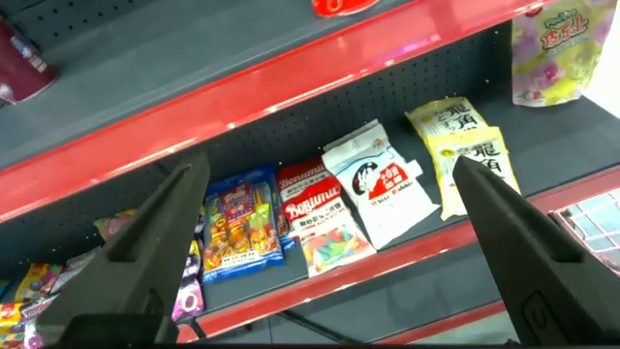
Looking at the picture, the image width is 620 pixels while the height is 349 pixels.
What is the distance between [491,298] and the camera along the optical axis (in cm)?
84.1

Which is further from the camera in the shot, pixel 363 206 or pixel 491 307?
pixel 491 307

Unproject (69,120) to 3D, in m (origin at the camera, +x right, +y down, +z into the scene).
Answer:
(-0.219, -0.056, 0.288)

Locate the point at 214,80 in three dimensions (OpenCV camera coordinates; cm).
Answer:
(-7.7, -8.2, 25.7)

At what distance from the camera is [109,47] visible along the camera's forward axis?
39.1cm

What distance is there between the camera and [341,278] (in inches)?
22.90

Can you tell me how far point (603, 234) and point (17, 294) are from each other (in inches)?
58.59

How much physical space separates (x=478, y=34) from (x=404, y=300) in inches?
26.67

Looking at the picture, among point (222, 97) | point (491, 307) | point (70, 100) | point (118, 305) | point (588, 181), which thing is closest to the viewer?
point (118, 305)

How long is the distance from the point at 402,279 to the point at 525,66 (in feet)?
1.995

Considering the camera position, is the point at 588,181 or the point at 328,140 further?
the point at 328,140

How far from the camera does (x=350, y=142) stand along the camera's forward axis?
0.651 m

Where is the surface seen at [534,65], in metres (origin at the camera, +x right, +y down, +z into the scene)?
(0.431, -0.225, 0.611)

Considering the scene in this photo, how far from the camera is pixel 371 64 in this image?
0.844ft

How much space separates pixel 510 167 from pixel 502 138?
0.073 metres

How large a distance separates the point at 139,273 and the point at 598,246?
114.4 cm

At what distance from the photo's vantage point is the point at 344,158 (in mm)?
647

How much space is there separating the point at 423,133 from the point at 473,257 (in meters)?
0.446

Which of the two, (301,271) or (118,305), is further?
(301,271)

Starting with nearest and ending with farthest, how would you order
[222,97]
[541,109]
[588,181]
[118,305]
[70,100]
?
1. [118,305]
2. [222,97]
3. [70,100]
4. [588,181]
5. [541,109]

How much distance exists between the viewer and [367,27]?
247 millimetres

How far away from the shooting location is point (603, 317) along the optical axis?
67mm

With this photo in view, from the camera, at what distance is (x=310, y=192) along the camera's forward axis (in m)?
0.637
